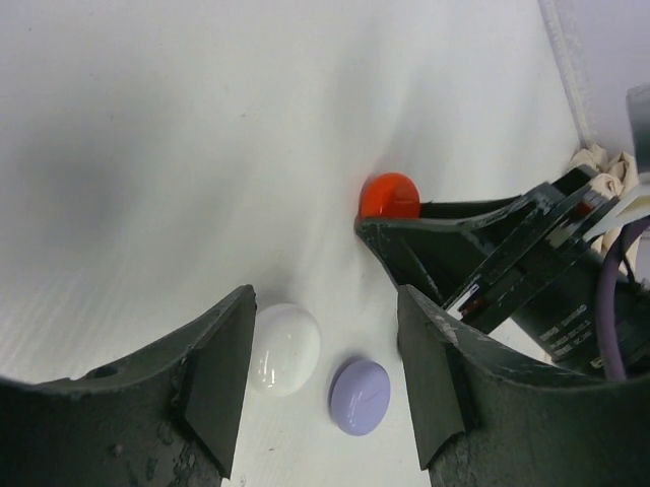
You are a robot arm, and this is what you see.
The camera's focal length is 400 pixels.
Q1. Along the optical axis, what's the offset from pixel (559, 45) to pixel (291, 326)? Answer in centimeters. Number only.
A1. -32.1

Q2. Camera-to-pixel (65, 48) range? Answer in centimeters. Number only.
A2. 14.4

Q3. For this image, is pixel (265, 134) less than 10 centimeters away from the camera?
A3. no

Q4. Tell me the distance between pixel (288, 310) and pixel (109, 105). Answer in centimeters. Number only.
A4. 12.5

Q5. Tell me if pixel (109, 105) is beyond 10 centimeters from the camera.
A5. yes

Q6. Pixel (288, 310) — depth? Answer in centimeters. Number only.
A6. 21.1

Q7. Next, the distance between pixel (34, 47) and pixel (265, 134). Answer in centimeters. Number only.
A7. 10.1

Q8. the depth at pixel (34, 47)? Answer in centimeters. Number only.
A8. 13.7

